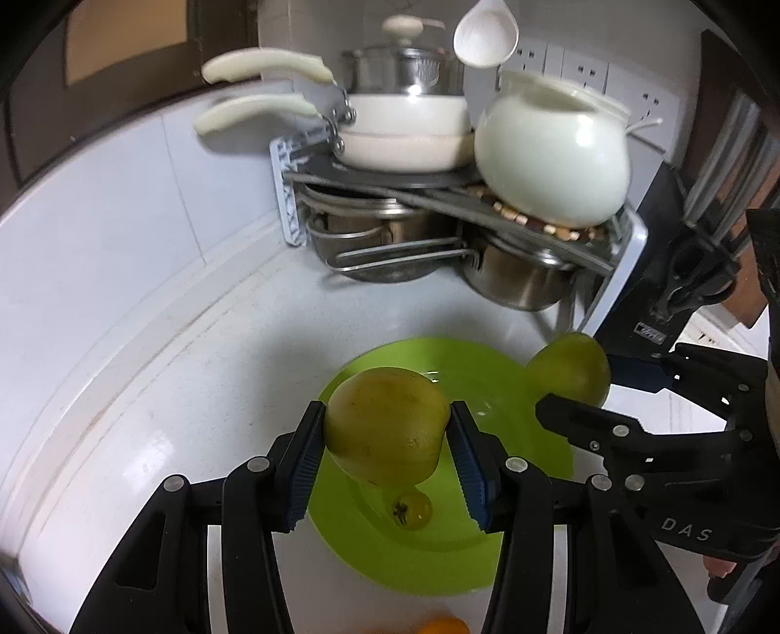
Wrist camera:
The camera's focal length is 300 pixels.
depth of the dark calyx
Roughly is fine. About 169 millimeters.
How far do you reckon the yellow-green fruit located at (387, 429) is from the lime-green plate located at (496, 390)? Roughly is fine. About 189 millimeters.
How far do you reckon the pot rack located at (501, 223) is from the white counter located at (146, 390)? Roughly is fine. About 397 millimeters.
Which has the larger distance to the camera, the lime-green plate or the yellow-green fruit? The lime-green plate.
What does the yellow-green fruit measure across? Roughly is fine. About 42 millimeters.
